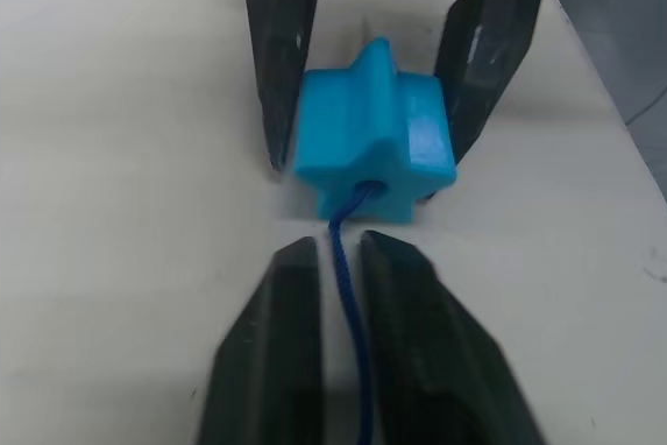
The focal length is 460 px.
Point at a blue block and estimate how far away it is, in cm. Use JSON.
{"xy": [373, 120], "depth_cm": 8.8}
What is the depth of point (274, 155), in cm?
11.0
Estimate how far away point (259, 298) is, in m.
0.075
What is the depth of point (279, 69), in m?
0.102
